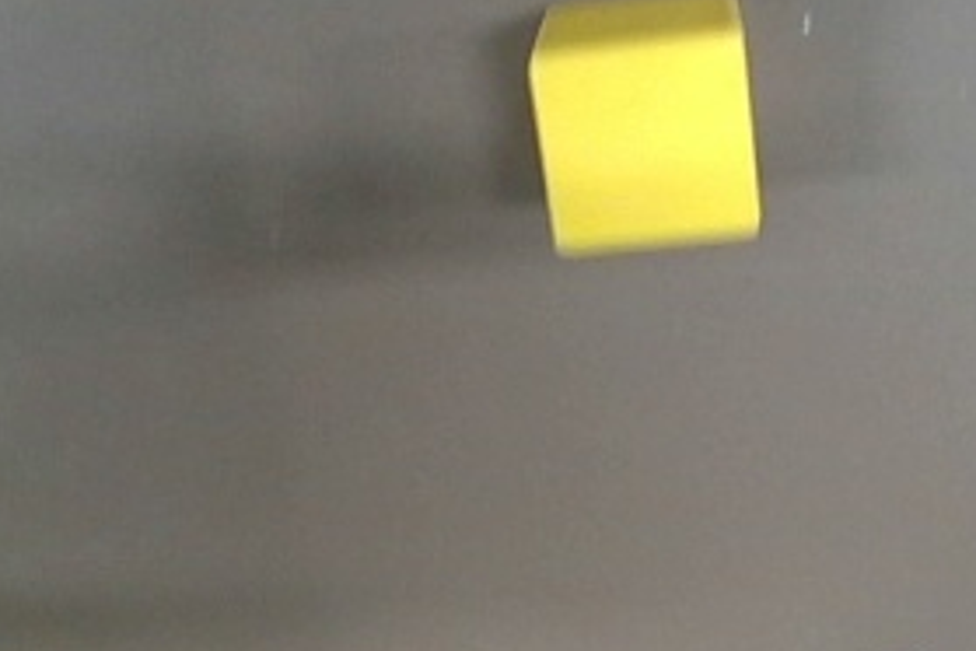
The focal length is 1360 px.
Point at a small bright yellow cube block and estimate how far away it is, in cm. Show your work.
Location: (634, 75)
Edges: (538, 132), (751, 111)
Size in pixels = sqrt((751 - 538)^2 + (132 - 111)^2) = 214 px
True size: about 5.1 cm
Distance = focal length * true size / size in pixels = 1360 * 5.1 / 214 = 32.4 cm
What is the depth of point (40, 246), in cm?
39.9
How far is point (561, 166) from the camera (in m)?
0.331
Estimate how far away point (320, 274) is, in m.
0.394
